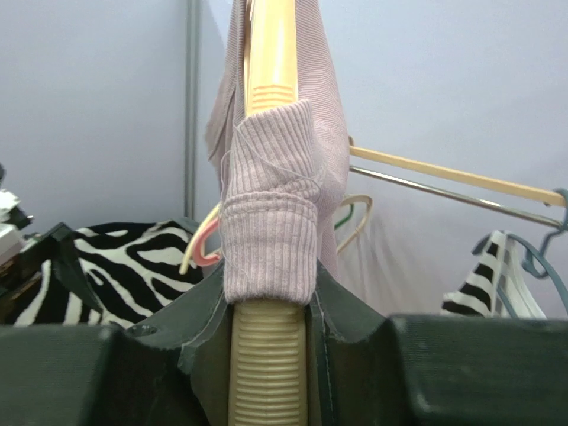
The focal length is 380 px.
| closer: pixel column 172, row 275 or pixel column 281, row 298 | pixel column 281, row 298 |
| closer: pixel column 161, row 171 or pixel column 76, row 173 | pixel column 76, row 173 |
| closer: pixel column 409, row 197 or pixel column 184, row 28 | pixel column 409, row 197 |
